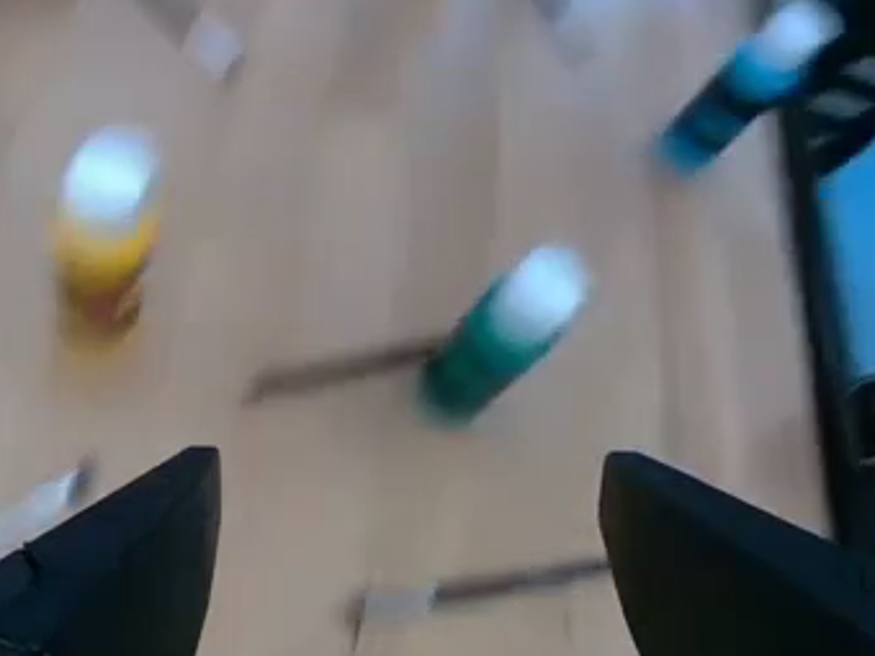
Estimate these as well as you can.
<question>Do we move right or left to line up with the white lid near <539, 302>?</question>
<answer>right</answer>
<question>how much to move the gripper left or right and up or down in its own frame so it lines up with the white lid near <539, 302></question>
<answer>right 64 mm / down 34 mm</answer>
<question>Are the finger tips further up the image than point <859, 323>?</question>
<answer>no</answer>
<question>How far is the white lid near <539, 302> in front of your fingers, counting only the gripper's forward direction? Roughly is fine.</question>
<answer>191 mm</answer>
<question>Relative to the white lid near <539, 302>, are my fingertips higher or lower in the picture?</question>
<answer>lower</answer>
